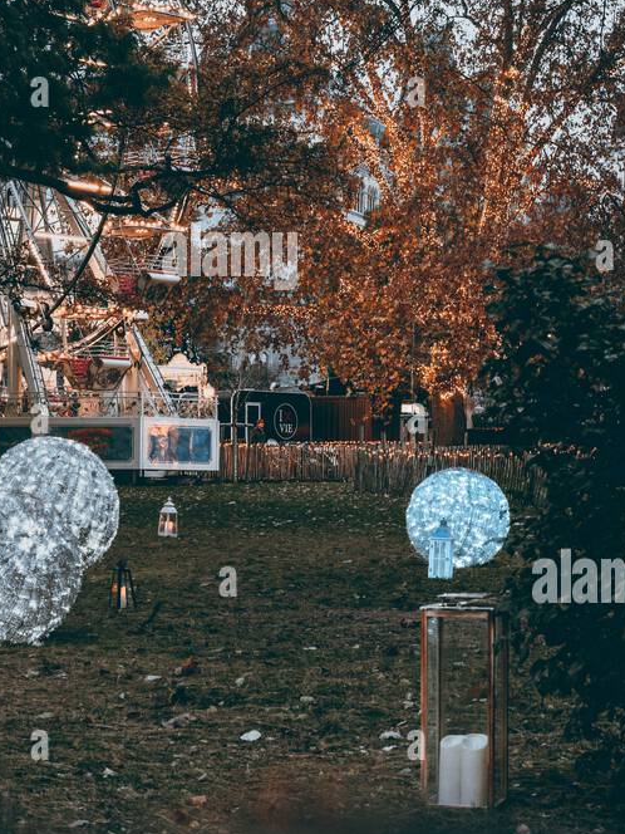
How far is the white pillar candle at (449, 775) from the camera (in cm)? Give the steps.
Edges: (452, 734), (448, 807)
Real size ≈ 33.4 cm
Size in pixels = √((452 - 448)² + (807 - 734)²) = 73 px
Focal length ≈ 1700 px
Depth = focal length × real size / size in pixels = 1700 × 33.4 / 73 = 777.8 cm
